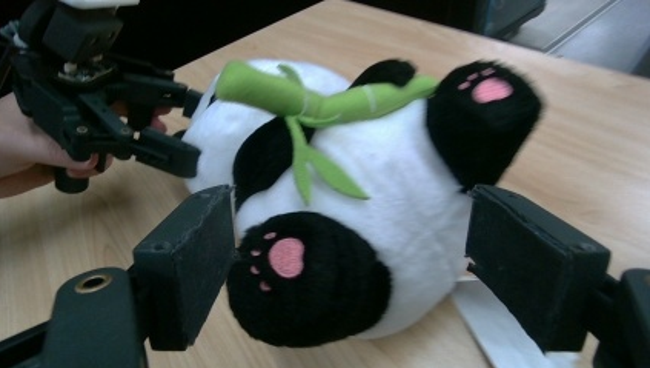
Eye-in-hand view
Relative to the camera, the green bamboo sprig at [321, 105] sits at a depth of 0.163 m.
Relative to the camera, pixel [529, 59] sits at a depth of 0.367 m.
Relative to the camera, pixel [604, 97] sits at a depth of 0.307 m.
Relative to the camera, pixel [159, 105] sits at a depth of 0.273 m.
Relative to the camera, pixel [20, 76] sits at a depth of 0.204 m.
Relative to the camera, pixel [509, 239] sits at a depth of 0.079 m.
